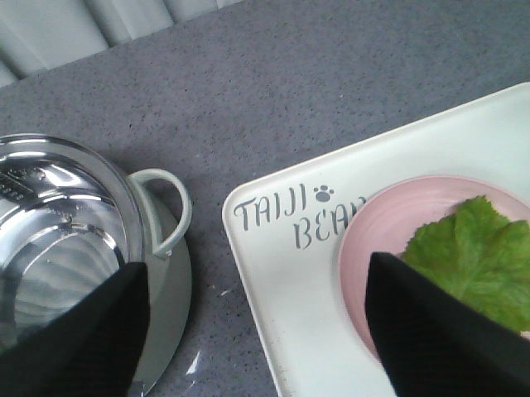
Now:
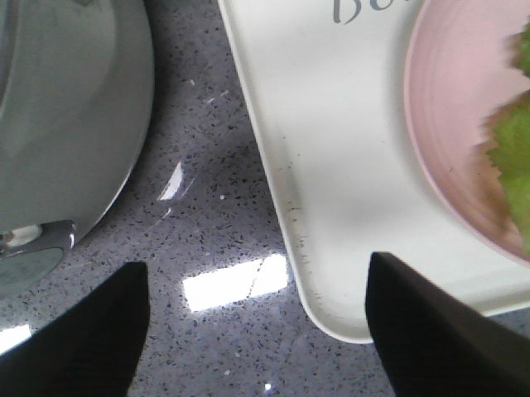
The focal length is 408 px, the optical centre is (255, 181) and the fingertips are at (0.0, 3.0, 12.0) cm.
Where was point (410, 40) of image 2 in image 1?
[339, 252]
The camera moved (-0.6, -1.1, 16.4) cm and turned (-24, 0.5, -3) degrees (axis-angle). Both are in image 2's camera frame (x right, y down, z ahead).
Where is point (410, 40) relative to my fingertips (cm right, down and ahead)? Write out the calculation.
In image 1: (339, 252)
Lens distortion: small
Without the rotation = (339, 252) rotated by (24, -0.5, 3) degrees = (337, 83)
Parallax in x = 337 - 410 = -73 px
Pixels from centre = 337 - 255 = 82 px
Depth = (focal length * move right - pixels from centre * move ahead) / parallax = (408 * (-0.6) - 82 * 16.4) / (-73) = (-244.8 - 1344.8) / (-73) = -1589.6 / (-73) = 21.8 cm
Right of the camera = (x - centre x) * depth / focal length = (410 - 255) * 21.8 / 408 = 8.3 cm
Down from the camera = (y - centre y) * depth / focal length = (40 - 181) * 21.8 / 408 = -7.5 cm
From the fingertips = (right, down, depth) - fingertips = (8.3, -7.5, 21.8) - (0.0, 3.0, 12.0) = (8.3, -10.5, 9.8) cm
Between the fingers? no
